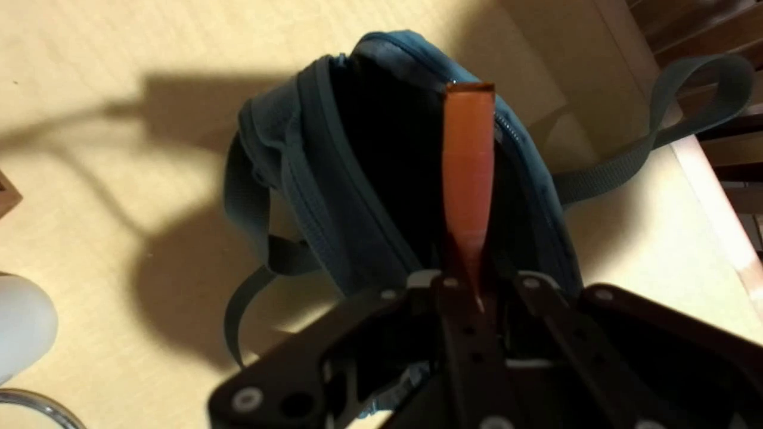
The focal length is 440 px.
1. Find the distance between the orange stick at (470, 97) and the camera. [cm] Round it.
14 centimetres
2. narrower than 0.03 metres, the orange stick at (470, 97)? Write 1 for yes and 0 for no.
1
